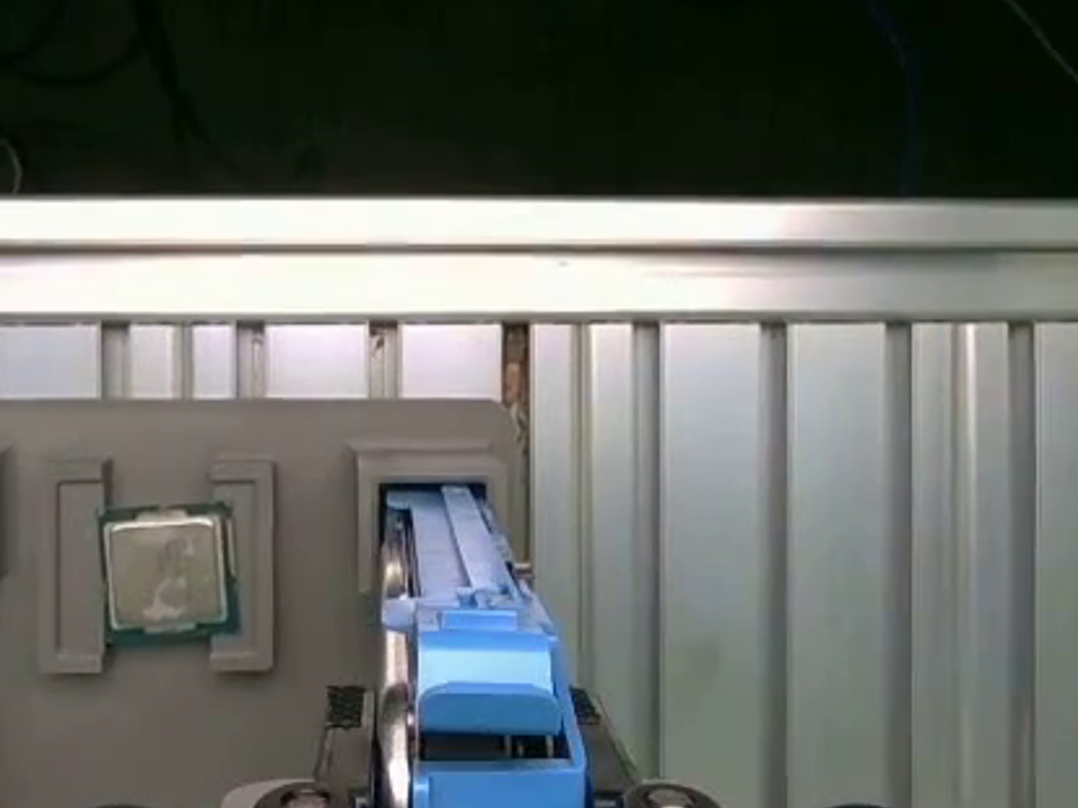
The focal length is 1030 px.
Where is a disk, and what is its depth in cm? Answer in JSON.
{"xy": [487, 778], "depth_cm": 11.7}
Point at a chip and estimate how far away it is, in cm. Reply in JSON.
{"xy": [172, 567], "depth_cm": 28.5}
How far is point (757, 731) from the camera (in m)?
0.314
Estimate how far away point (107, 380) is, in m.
0.307
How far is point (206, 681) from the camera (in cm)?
29.6
